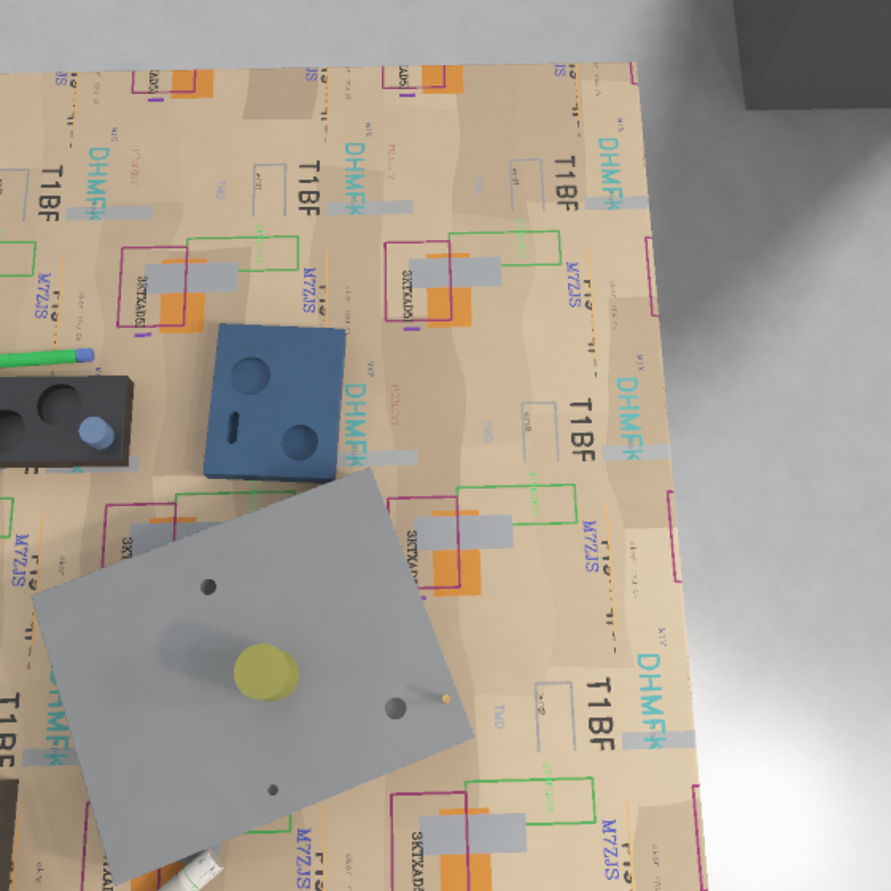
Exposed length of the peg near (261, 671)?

39 mm.

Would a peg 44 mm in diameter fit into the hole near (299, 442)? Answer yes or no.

No.

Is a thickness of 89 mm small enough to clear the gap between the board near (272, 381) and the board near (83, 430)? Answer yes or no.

No.

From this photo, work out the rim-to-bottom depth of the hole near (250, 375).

5 mm.

